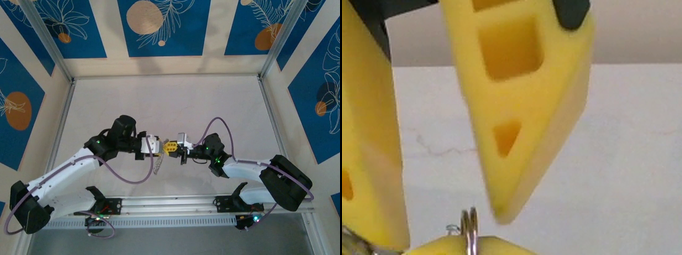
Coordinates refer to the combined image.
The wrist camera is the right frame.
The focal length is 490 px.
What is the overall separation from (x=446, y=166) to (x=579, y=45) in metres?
0.38

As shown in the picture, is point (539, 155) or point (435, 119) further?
point (435, 119)

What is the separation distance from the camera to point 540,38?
8.5 centimetres

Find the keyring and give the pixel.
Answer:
(471,227)

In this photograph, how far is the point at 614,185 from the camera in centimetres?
45.5

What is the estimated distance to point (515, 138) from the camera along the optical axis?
8.6 cm

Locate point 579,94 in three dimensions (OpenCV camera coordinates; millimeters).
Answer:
(12, -6, 91)

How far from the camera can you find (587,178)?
18.05 inches

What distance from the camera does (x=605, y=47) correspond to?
0.76 meters

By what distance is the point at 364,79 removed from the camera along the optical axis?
0.337ft

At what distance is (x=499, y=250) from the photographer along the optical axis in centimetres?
8.5

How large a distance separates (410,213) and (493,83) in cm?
33.1

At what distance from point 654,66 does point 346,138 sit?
0.67 metres

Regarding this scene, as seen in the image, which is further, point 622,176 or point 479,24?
point 622,176

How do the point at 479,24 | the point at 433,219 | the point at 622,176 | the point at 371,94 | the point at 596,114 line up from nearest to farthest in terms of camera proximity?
the point at 479,24, the point at 371,94, the point at 433,219, the point at 622,176, the point at 596,114

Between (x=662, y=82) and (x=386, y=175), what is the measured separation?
0.61 m

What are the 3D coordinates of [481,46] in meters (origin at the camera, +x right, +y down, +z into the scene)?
(-0.005, -0.014, 0.084)

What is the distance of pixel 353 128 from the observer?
85mm
